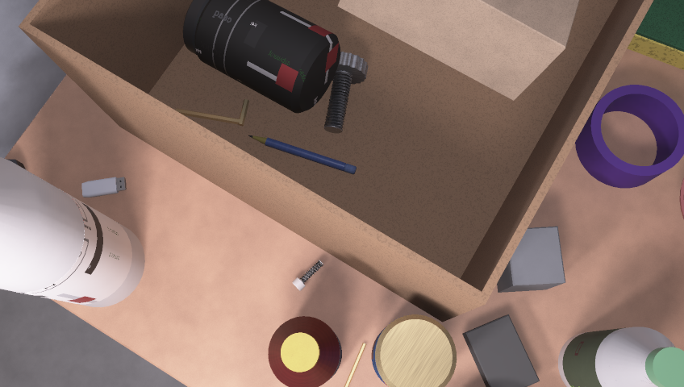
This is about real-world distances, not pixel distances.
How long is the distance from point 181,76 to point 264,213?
18.3 cm

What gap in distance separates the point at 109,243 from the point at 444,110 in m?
0.36

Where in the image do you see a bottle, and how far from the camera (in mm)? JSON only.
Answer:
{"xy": [304, 352], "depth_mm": 508}

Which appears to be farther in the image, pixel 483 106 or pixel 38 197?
pixel 483 106

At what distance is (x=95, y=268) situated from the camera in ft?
1.81

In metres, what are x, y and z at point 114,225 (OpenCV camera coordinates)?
(-0.212, 0.030, 0.608)

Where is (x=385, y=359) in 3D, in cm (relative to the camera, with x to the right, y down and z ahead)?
(3.5, 13.3, 52.4)

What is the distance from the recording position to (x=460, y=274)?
2.158 ft

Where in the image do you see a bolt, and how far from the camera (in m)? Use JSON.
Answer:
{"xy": [341, 90], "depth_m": 0.675}

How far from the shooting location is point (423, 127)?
697 mm

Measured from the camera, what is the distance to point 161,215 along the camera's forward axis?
0.68 metres

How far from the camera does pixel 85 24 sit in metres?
0.55

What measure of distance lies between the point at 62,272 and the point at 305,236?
234mm

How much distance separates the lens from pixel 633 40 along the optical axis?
699 mm

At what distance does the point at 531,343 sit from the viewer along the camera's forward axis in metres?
0.64

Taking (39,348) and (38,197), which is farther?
(39,348)

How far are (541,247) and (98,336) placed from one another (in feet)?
3.13

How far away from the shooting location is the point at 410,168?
2.251 feet

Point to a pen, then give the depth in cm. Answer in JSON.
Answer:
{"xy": [306, 154], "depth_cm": 68.3}

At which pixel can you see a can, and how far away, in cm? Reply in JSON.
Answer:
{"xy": [414, 353], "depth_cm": 52.4}

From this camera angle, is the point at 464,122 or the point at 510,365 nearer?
the point at 510,365
